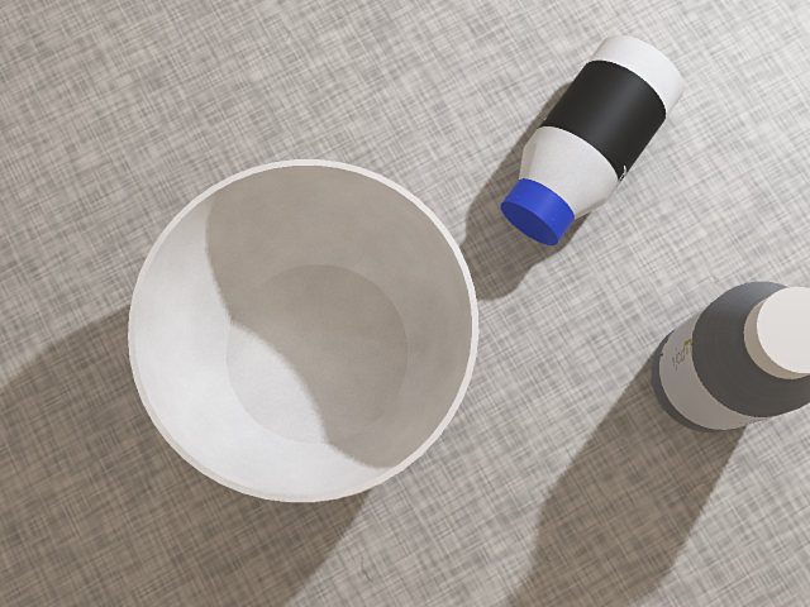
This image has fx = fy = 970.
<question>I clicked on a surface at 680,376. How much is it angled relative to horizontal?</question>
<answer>90 deg</answer>
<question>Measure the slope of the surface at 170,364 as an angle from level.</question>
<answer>68 deg</answer>
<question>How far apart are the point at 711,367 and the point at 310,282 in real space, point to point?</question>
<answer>17.5 cm</answer>
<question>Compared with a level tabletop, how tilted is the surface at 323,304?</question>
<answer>0 deg</answer>
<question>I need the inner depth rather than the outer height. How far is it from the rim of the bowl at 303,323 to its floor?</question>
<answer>6.0 cm</answer>
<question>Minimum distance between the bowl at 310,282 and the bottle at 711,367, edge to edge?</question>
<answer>8.2 cm</answer>
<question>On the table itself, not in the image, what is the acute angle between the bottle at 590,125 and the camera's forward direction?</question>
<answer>35 deg</answer>
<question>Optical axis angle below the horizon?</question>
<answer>77 deg</answer>
